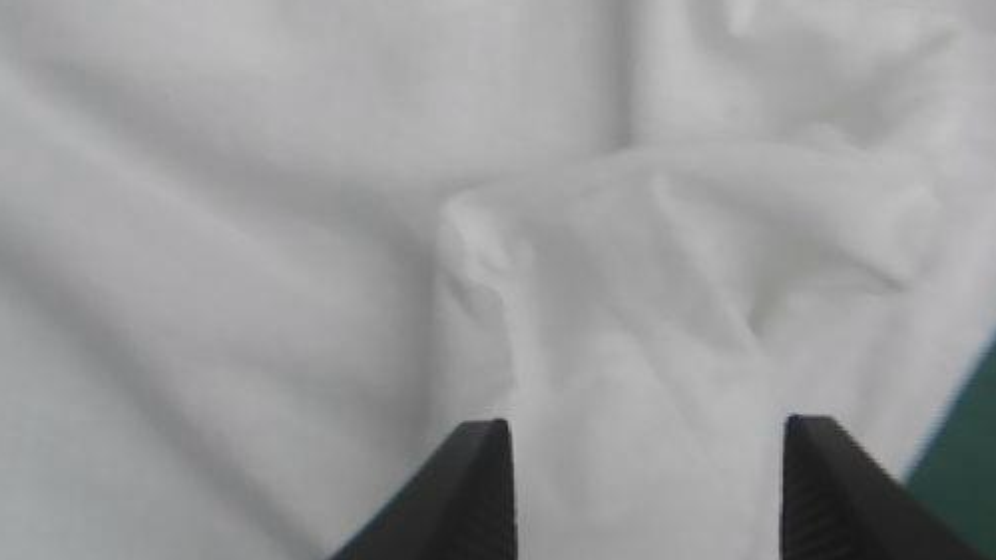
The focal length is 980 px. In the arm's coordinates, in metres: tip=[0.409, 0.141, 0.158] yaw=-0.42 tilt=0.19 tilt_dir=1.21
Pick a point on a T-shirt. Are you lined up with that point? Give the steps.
T-shirt: pixel (648, 258)
Where the gripper would land: (636, 323)
Offset right in the image ~ 0.002 m
Offset up in the image ~ 0.014 m
Image right, in the arm's axes = (cos(yaw), sin(yaw)) = (cos(-0.42), sin(-0.42)) = (0.913, -0.408)
Image up, in the arm's axes = (-sin(yaw), cos(yaw)) = (0.408, 0.913)
Move = offset right * image right + offset up * image up = 0.002 * (0.913, -0.408) + 0.014 * (0.408, 0.913) = (0.008, 0.012) m
Target = tip + move = (0.409, 0.141) + (0.008, 0.012) = (0.417, 0.153) m
Length of the move = sqrt(0.008**2 + 0.012**2) = 0.014 m
Lined up (within 0.02 m)? 0.014 < 0.02, so yes
